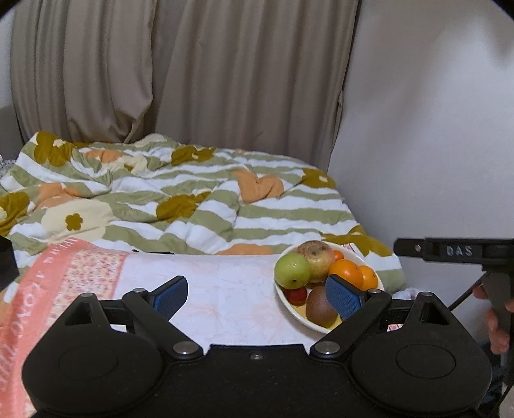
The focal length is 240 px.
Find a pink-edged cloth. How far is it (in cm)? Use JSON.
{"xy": [209, 289], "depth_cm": 36.2}
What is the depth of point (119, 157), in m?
0.96
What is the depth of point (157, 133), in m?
1.25
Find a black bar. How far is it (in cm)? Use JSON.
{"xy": [450, 251], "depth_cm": 15.0}
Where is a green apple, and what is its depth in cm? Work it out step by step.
Position in the image: (292, 270)
Edge pixels: (292, 252), (292, 289)
Size in pixels = 289 - 252 = 37 px
True size ~ 5.2 cm
Depth = focal length * true size / size in pixels = 240 * 5.2 / 37 = 33.7 cm
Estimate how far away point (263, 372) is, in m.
0.05
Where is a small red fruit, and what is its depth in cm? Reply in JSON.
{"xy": [297, 295], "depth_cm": 35.0}
